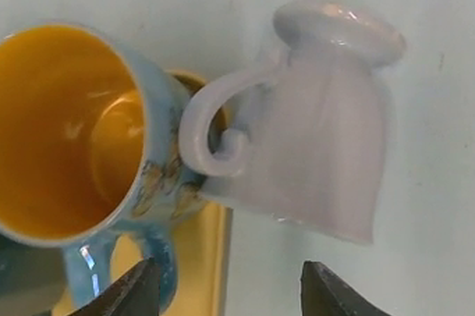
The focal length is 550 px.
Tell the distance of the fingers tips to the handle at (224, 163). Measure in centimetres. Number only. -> 8.0
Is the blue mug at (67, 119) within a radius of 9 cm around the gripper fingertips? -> no
